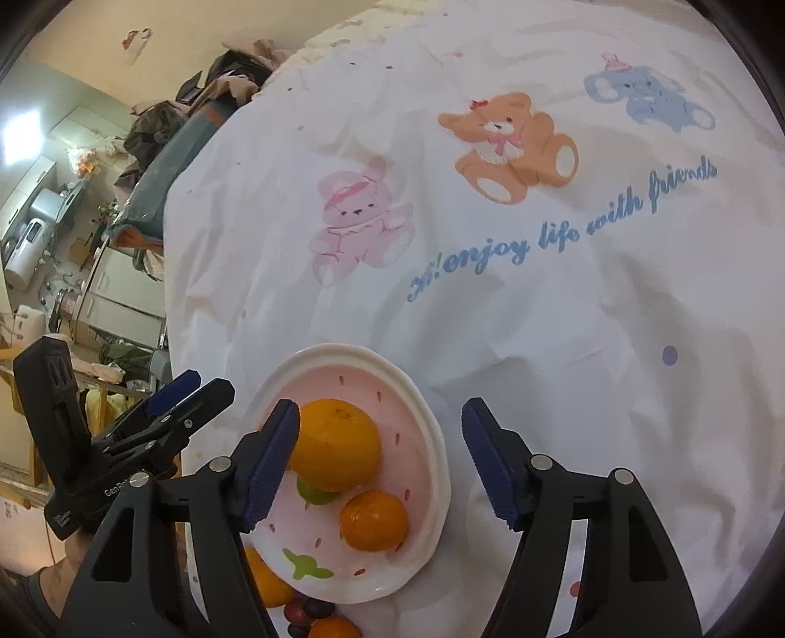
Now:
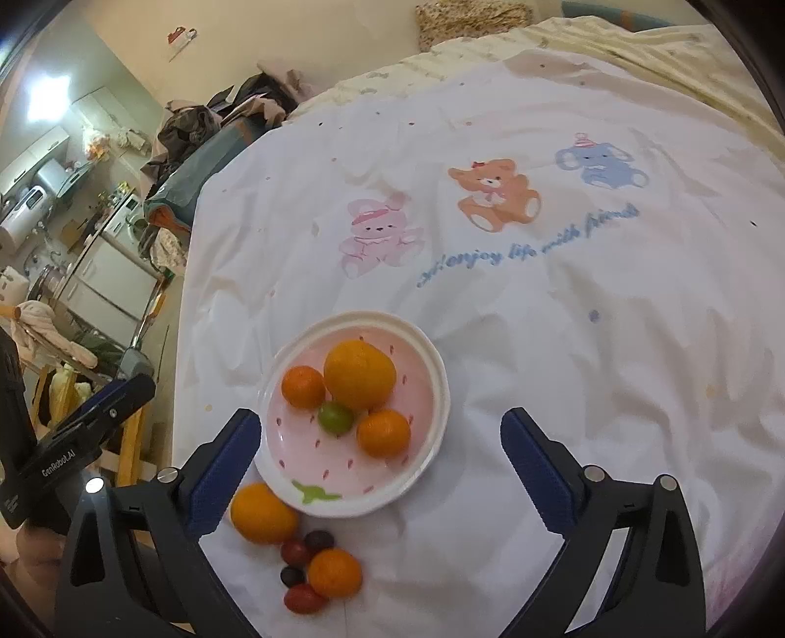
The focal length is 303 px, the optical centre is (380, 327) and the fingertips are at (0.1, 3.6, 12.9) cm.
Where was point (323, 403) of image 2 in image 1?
[301, 471]
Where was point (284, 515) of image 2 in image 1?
[279, 586]
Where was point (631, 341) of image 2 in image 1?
[717, 399]
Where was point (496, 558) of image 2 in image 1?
out of view
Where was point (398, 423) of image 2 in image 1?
[388, 505]
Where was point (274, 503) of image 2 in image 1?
[267, 573]
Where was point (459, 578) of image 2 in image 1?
out of view
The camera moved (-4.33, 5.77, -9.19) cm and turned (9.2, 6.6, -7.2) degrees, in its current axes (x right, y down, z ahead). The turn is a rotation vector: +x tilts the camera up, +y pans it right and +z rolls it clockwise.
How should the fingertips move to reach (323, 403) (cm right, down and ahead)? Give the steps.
In image 1: (301, 471)
Lens distortion: too large to triangulate
Depth by eye ≈ 26.3 cm
Right of the camera ≈ -5.1 cm
Down from the camera ≈ 6.9 cm
From the fingertips = (right, down, depth) − fingertips = (-5.1, 6.9, 26.3) − (0.1, 3.6, 12.9) = (-5.2, 3.3, 13.4) cm
Would closing now pinch that exact spot? no
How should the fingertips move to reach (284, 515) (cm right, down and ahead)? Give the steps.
In image 1: (279, 586)
Lens distortion: too large to triangulate
Depth by eye ≈ 21.0 cm
Right of the camera ≈ -8.0 cm
Down from the camera ≈ 15.9 cm
From the fingertips = (right, down, depth) − fingertips = (-8.0, 15.9, 21.0) − (0.1, 3.6, 12.9) = (-8.1, 12.3, 8.1) cm
Would closing now pinch that exact spot? no
